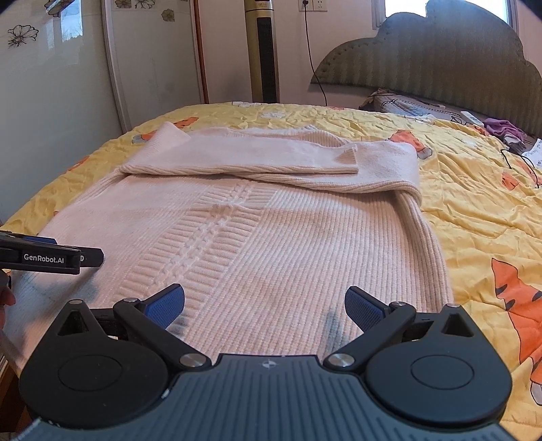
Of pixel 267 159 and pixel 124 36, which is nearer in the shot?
pixel 267 159

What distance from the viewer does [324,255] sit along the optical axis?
0.711 feet

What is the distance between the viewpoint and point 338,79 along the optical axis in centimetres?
127.0

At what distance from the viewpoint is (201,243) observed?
0.24 m

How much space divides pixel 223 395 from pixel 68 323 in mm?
63

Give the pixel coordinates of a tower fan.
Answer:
(266, 51)

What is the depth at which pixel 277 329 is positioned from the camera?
0.16 metres

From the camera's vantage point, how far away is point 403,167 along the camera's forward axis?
11.18 inches

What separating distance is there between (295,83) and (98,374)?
1619 millimetres

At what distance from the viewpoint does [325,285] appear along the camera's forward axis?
18.9 centimetres

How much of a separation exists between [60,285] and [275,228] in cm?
23.6

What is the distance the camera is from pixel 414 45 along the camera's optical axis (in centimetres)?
98.6

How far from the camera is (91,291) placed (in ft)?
0.61

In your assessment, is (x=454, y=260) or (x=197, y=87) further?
(x=197, y=87)

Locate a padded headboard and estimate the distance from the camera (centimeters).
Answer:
(440, 57), 96.6 centimeters

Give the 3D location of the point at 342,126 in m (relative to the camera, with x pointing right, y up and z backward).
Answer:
(0.178, 0.239, -0.548)

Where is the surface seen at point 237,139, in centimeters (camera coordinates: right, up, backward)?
(-5.2, 15.1, -42.0)

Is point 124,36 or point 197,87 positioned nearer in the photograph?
point 124,36

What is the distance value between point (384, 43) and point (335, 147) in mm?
1244
